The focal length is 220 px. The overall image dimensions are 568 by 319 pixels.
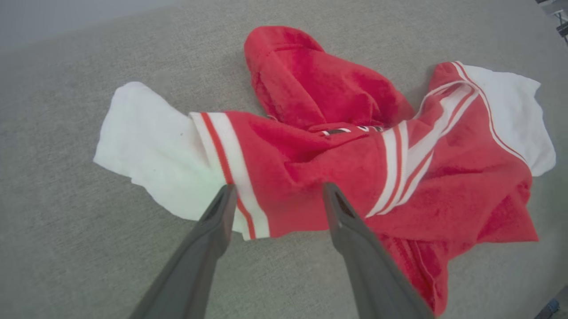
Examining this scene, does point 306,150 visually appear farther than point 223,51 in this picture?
No

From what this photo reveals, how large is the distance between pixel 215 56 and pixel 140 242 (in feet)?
0.56

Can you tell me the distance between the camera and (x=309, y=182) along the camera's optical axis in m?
0.12

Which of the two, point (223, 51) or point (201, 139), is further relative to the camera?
point (223, 51)

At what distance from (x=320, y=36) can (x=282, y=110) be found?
0.12 meters

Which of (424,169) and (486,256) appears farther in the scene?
(486,256)

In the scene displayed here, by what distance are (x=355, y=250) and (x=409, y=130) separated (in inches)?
4.21

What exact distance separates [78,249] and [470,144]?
315 mm

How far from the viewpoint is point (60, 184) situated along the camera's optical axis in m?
0.16

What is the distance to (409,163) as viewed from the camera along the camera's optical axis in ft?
0.47

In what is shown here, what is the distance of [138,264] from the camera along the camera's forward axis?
0.15 meters

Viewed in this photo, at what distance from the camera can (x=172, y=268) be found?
0.200 ft

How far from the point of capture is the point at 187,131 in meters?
0.12

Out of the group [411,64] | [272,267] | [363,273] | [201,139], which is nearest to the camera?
[363,273]

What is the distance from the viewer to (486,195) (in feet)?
0.53

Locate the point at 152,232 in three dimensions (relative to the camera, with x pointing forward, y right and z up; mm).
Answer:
(159, -95, -59)

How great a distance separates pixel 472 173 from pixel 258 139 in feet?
0.57

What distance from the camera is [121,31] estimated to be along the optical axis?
0.21m

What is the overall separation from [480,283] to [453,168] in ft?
0.42

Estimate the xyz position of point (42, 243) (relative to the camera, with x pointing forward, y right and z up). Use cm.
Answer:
(14.8, -17.4, -6.6)

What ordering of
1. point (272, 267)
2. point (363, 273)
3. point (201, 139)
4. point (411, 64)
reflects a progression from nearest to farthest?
1. point (363, 273)
2. point (201, 139)
3. point (272, 267)
4. point (411, 64)

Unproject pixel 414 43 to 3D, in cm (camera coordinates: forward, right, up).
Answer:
(24.1, 14.9, 12.4)

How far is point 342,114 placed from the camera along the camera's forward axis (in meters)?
0.17
